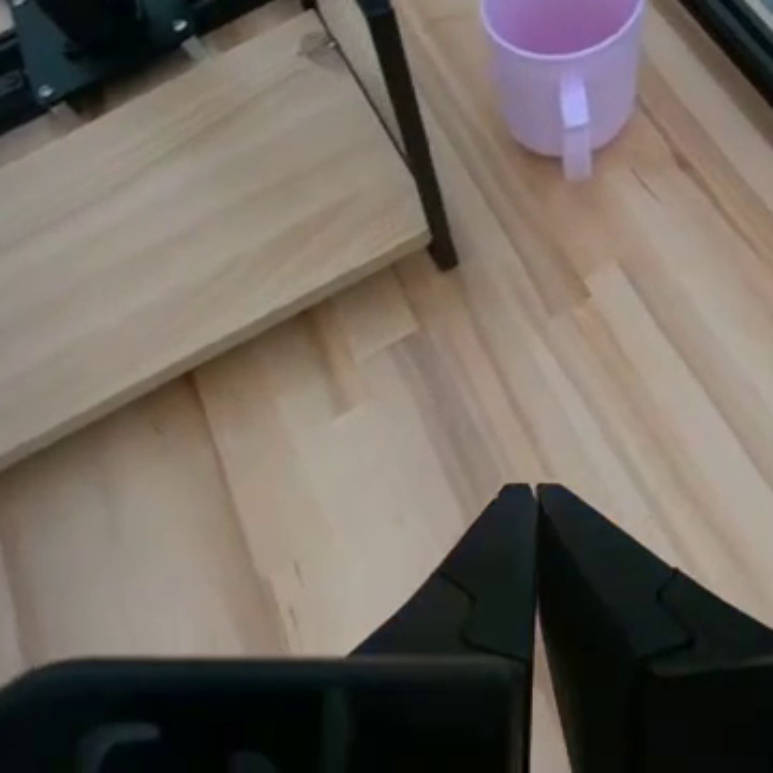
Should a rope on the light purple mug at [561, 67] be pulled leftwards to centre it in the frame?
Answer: Yes.
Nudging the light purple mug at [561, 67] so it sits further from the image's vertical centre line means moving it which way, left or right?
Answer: Right.
